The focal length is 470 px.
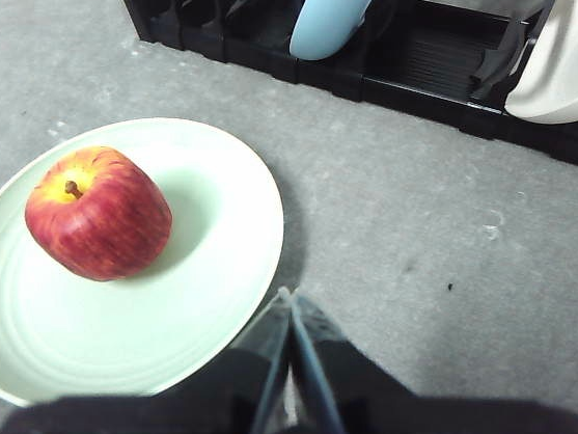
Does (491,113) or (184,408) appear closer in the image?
(184,408)

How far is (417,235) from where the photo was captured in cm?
28.6

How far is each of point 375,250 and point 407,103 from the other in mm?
120

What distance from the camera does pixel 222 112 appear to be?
36.6 centimetres

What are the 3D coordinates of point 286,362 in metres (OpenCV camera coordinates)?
(-0.001, 0.037, 0.118)

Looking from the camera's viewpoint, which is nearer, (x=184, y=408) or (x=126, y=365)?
(x=184, y=408)

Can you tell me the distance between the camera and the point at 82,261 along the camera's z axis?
241 mm

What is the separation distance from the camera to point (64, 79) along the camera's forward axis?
1.339ft

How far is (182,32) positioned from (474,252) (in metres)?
0.296

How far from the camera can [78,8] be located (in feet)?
1.544

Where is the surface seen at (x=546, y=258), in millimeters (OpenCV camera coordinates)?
(147, 24, 269)

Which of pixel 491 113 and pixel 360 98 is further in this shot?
pixel 360 98

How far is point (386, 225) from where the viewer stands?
0.960 feet

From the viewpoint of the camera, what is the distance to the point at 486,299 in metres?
0.259

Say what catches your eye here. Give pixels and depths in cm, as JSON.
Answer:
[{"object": "plate", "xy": [199, 278], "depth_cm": 28.0}, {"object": "rack", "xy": [418, 66], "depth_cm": 36.3}, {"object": "apple", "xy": [100, 214], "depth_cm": 23.3}]

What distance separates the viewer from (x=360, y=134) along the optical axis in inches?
13.29

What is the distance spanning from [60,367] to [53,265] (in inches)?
2.73

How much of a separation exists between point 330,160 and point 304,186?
2.8 cm
